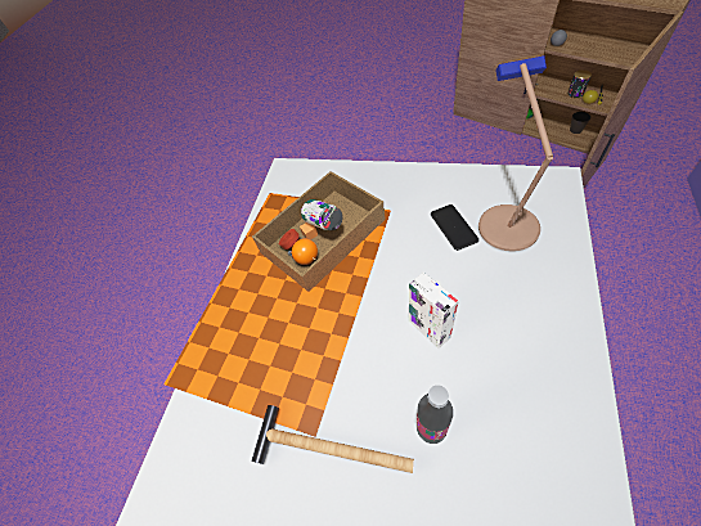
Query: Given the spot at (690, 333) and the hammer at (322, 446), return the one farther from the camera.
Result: The spot at (690, 333).
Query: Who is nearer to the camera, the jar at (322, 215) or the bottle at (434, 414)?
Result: The bottle.
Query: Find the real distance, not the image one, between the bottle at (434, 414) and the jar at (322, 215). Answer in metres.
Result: 0.545 m.
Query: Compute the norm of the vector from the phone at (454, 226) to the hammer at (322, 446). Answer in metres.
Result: 0.630 m.
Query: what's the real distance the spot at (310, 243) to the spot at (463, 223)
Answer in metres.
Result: 0.408 m.
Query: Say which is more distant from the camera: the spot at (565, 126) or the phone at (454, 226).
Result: The spot at (565, 126).
